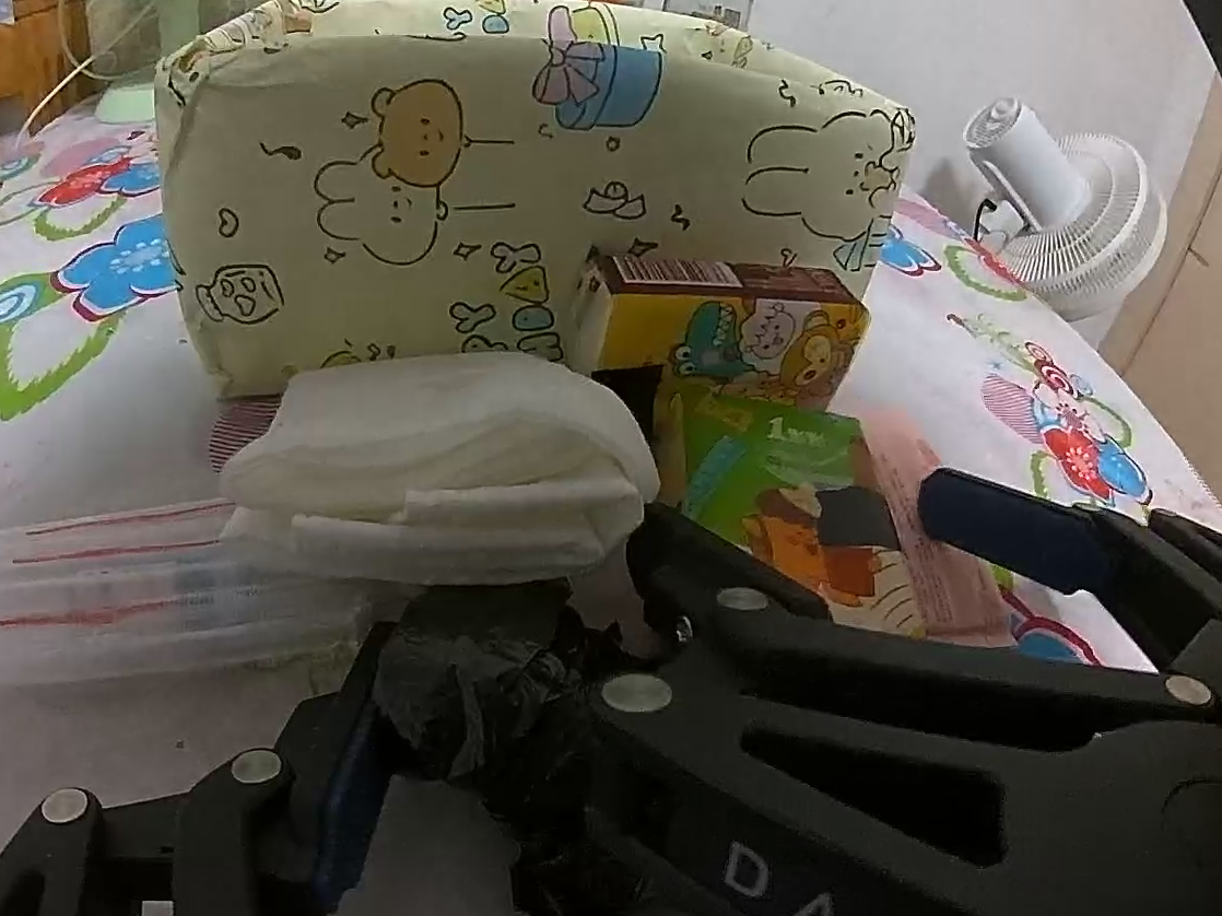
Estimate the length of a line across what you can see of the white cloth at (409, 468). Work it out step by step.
Actual size ≈ 7.3 cm
Endpoints: (222, 472), (653, 465)
Size in pixels = √((653 − 222)² + (472 − 465)²) = 431 px
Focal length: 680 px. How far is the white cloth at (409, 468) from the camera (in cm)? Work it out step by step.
Depth = focal length × actual size ÷ size in pixels = 680 × 7.3 ÷ 431 = 11.5 cm
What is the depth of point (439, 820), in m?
0.108
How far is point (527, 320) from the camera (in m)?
0.173
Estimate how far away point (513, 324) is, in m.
0.173
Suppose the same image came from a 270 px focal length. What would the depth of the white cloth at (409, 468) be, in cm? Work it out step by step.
Depth = focal length × actual size ÷ size in pixels = 270 × 7.3 ÷ 431 = 4.6 cm
